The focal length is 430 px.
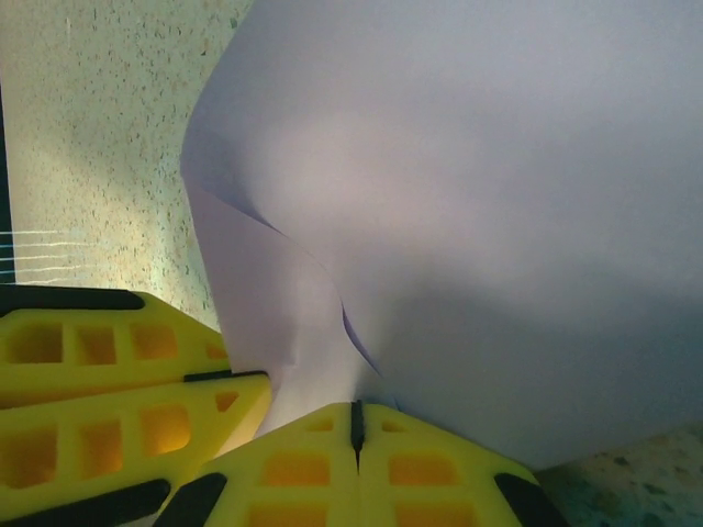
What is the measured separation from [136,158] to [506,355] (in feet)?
0.603

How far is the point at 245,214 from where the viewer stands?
117 mm

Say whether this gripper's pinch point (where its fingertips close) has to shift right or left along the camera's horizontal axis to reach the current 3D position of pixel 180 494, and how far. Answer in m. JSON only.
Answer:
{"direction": "left", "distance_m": 0.025}

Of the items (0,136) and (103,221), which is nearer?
(103,221)

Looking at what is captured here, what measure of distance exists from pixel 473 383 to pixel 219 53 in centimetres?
12.1

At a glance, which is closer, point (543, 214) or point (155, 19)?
point (543, 214)

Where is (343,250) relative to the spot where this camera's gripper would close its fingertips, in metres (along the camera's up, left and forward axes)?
(0.038, 0.004, 0.001)

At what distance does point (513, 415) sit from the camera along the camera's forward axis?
71 mm

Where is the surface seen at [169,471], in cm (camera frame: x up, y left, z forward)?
(-3.9, 3.6, 8.3)

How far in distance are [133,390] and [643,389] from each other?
0.093 metres

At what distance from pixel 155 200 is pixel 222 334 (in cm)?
9.8

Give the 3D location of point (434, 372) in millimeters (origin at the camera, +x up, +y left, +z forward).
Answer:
(-20, -15, 81)

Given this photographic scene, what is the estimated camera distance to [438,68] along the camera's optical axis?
7.4 centimetres

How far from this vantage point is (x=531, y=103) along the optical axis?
64mm

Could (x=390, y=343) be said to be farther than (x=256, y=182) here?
No

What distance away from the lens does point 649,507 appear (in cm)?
5.9

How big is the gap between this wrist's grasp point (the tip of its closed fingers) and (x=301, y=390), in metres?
0.021

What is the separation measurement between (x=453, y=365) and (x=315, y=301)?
1.47 inches

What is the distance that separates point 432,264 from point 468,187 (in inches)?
0.59

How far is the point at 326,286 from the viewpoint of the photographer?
9.9 cm

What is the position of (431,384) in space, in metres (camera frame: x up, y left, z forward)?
(-0.022, -0.015, 0.082)

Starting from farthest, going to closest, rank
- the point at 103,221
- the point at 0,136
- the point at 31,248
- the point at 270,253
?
1. the point at 0,136
2. the point at 31,248
3. the point at 103,221
4. the point at 270,253

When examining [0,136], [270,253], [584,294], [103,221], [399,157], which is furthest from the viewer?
[0,136]

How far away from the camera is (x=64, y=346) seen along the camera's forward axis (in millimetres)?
90

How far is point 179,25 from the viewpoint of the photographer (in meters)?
0.149

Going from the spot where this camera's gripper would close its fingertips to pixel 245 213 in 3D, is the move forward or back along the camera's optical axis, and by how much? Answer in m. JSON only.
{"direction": "forward", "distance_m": 0.024}

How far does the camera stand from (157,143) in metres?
0.172
